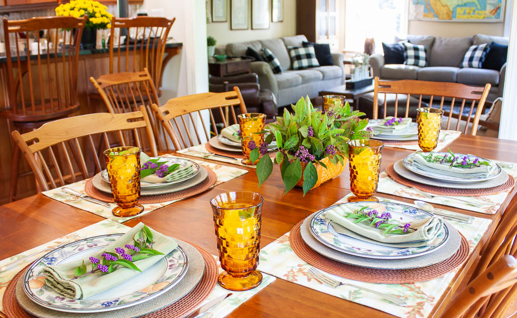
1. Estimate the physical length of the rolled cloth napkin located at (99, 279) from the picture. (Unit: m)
0.21m
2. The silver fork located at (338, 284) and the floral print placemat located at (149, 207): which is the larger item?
The floral print placemat
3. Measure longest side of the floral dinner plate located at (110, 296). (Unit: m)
0.26m
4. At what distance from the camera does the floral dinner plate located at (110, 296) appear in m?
1.20m
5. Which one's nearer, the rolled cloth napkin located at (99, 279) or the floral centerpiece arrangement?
The rolled cloth napkin
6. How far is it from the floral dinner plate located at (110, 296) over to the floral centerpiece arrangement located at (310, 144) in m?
0.62m
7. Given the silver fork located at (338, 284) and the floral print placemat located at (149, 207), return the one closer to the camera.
The silver fork
